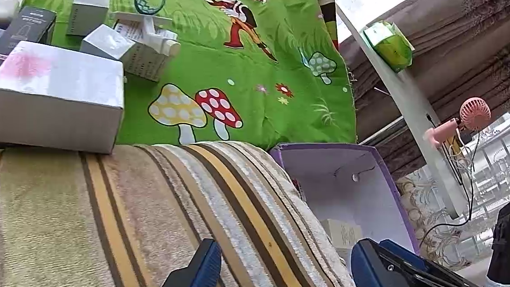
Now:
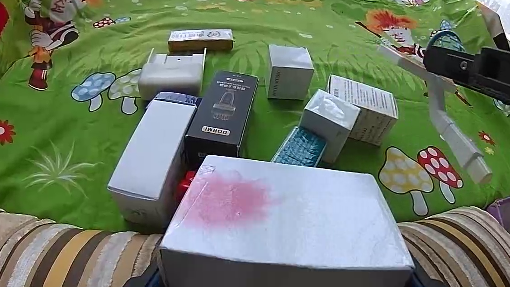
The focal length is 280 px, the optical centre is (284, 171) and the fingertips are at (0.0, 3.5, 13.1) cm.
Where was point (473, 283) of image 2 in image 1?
[202, 188]
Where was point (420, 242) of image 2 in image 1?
[156, 153]
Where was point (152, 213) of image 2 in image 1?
out of view
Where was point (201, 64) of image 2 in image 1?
[18, 0]
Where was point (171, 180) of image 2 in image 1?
out of view
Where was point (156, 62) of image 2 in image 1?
out of view
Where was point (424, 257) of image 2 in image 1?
[154, 162]
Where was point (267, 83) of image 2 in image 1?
[68, 20]
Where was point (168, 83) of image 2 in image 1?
out of view
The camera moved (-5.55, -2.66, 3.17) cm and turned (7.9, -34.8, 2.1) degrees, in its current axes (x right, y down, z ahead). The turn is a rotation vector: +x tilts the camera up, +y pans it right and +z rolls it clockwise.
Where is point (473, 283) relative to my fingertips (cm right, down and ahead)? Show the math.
Match in image 1: (202, 188)
Lens distortion: too large to triangulate
Estimated depth ≈ 11.9 cm
Right of the camera ≈ 10.4 cm
Down from the camera ≈ 6.1 cm
Offset = (right, down, depth) − fingertips = (10.4, 6.1, 11.9) − (0.0, 3.5, 13.1) = (10.4, 2.6, -1.2) cm
Is that point where the fingertips would close? no
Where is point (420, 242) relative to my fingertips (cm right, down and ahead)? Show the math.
Match in image 1: (156, 153)
Lens distortion: too large to triangulate
Estimated depth ≈ 15.1 cm
Right of the camera ≈ 8.2 cm
Down from the camera ≈ 4.3 cm
Offset = (right, down, depth) − fingertips = (8.2, 4.3, 15.1) − (0.0, 3.5, 13.1) = (8.2, 0.8, 2.0) cm
Is that point where the fingertips would close? no
